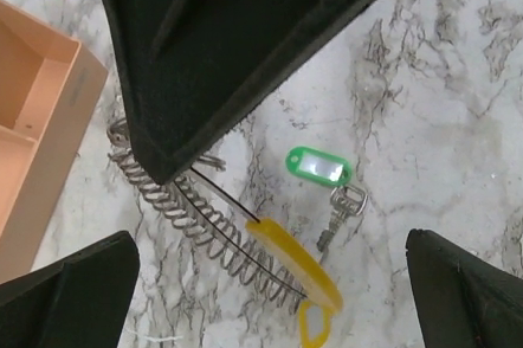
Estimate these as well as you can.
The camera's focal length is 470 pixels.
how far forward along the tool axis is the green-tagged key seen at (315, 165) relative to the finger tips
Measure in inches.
5.7 in.
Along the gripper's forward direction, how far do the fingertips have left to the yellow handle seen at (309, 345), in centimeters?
3.1 cm.
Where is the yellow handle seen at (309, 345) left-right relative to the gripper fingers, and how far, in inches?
Right 0.7 in.
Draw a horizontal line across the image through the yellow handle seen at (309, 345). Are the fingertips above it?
Yes.
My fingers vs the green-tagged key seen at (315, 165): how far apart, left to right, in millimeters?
Right 24 mm.
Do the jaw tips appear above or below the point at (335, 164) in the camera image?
Below.
